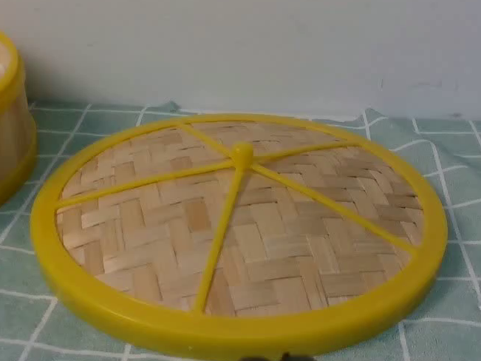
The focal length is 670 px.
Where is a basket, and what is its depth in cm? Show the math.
Location: (239, 231)
Edge pixels: (32, 238), (446, 238)
Span in the image = 446 - 32 = 414 px
Real span: about 22.2 cm
Distance from the camera = focal length * real span / span in the image = 670 * 22.2 / 414 = 35.9 cm
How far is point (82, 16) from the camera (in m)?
0.522
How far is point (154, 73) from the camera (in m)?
0.543
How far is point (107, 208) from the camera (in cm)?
37.3
